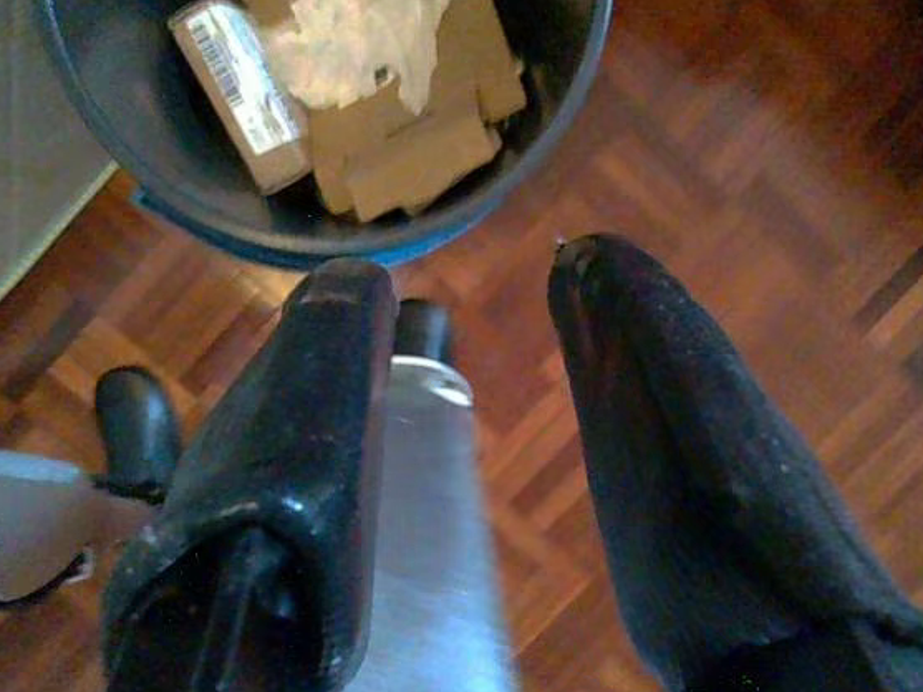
Q: width check, the small barcoded box vs 1 inch: is it wider
Return a boolean.
A: true
Q: i need the depth for the small barcoded box
Report lengths in inches. Reply in plain English.
A: Close to 18.2 inches.
Q: Let me know the length of the small barcoded box. Report lengths in inches. Reply in plain English.
A: It comes to about 5.2 inches.
